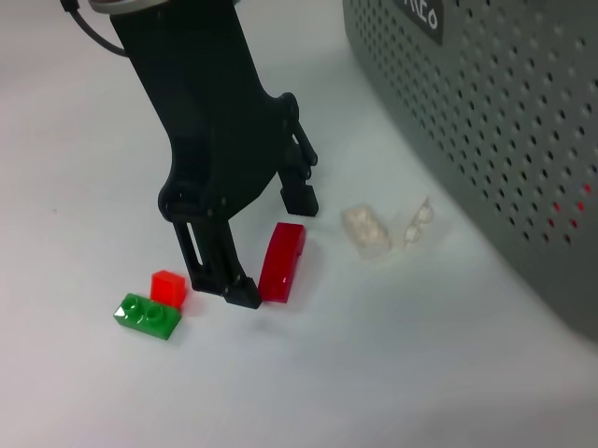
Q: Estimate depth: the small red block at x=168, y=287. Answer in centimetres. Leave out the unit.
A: 30.5
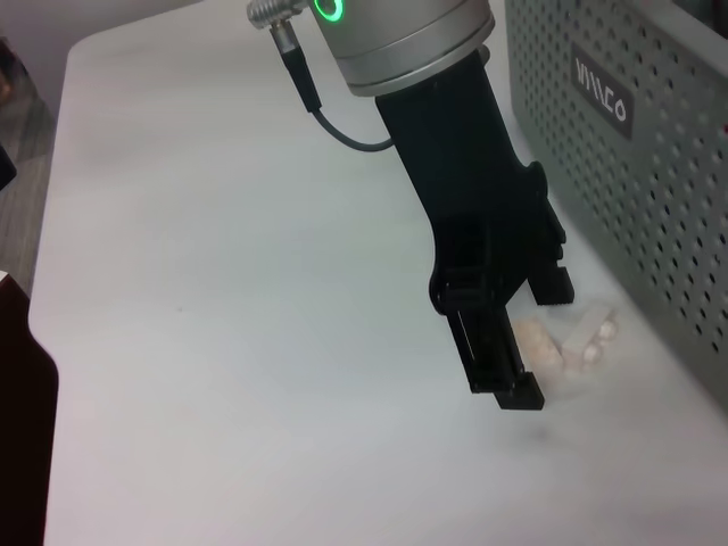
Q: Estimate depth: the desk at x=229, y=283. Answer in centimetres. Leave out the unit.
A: 41.0
